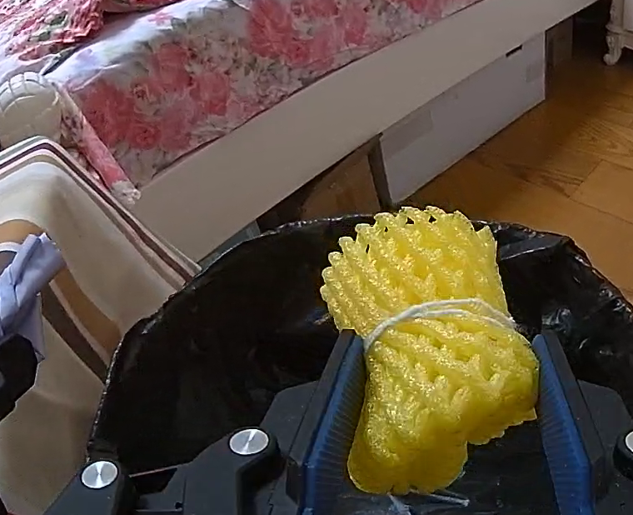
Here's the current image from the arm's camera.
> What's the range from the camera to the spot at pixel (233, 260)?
approx. 11.9 in
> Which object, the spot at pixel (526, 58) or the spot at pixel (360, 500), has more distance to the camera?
the spot at pixel (526, 58)
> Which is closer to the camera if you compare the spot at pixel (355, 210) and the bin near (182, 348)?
the bin near (182, 348)
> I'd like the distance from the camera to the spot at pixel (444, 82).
approx. 40.4 in
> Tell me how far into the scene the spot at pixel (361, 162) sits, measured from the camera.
approx. 40.4 in
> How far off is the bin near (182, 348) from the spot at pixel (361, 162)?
approx. 31.5 in
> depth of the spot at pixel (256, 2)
approx. 26.7 in
